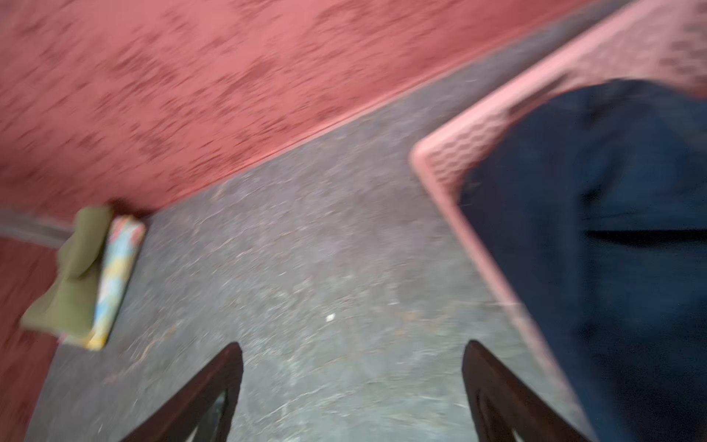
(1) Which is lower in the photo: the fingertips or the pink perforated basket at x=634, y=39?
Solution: The fingertips.
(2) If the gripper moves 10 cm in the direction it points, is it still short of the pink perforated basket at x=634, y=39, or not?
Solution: Yes.
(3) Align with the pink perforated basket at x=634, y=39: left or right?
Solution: Right.
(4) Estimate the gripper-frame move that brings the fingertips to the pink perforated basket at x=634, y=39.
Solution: Right by 23.8 cm, up by 11.9 cm, forward by 18.6 cm.
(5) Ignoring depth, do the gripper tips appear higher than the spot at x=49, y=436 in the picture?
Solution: Yes.
